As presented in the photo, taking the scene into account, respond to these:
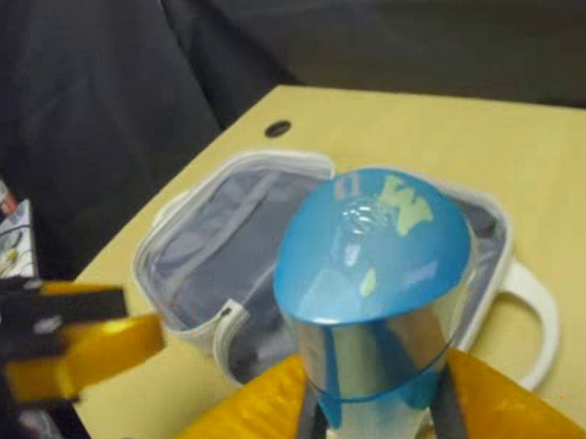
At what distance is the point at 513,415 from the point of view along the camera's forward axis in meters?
0.09

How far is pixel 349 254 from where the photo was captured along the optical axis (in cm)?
8.1

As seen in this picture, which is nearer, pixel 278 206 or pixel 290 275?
pixel 290 275

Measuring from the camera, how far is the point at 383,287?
76 millimetres

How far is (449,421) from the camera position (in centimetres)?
9.7

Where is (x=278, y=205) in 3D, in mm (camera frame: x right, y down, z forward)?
(-17, -20, 579)

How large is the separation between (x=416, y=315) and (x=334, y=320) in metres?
0.01

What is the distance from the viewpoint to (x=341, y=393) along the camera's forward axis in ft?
0.32

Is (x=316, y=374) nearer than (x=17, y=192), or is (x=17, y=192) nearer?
(x=316, y=374)

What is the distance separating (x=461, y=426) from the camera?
0.307 ft

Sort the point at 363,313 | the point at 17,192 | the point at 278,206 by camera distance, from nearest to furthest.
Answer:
the point at 363,313 < the point at 278,206 < the point at 17,192

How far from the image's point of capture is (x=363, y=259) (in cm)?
7.9

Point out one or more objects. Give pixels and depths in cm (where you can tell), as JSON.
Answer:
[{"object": "blue-capped bottle", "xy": [372, 320], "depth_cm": 7.4}, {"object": "suitcase", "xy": [205, 248]}]

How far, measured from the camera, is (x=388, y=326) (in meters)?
0.08

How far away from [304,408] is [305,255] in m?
0.05

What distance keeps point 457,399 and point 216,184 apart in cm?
58.3

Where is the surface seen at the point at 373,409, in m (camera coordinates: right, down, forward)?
(0.017, 0.051, 0.102)

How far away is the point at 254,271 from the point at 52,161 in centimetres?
86.1
